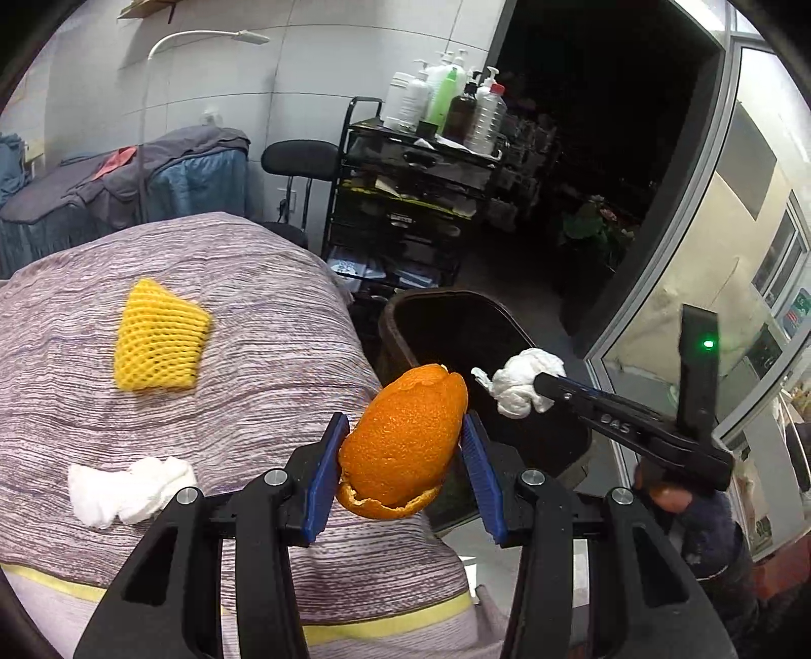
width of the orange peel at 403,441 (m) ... 0.034
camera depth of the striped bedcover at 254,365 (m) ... 0.209
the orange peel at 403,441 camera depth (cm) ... 9.5
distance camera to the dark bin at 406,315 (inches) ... 16.6
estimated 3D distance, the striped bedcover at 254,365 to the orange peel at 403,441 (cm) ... 16.0
